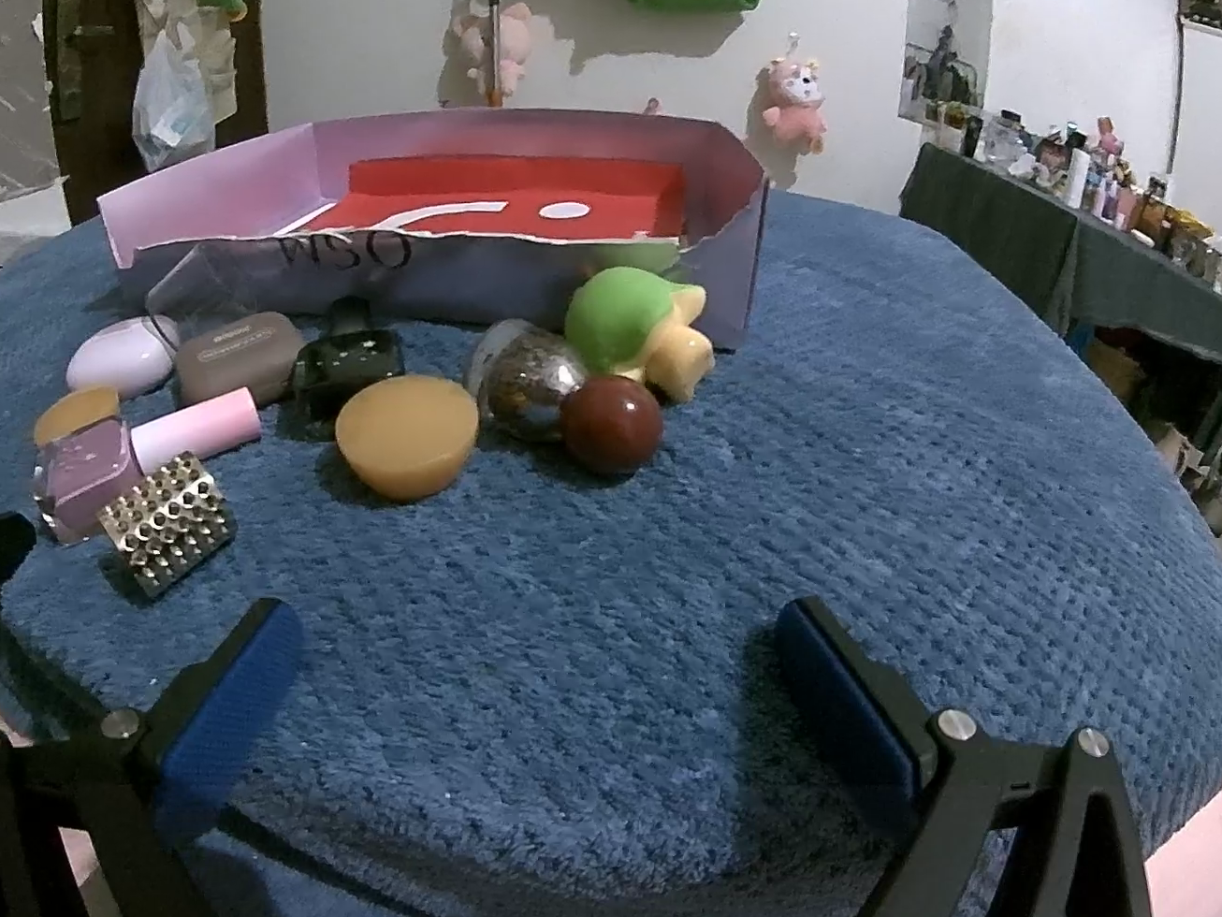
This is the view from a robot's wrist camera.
**What would you say the width of the dark red ball is, in inches? Reply in plain English.**
In reality, the dark red ball is 1.0 in wide.

**The blue towel at (536,737) from the studded gold cylinder at (172,522), distance, in inches? Reply in plain English.**
From the blue towel at (536,737) to the studded gold cylinder at (172,522) it is 3.7 in.

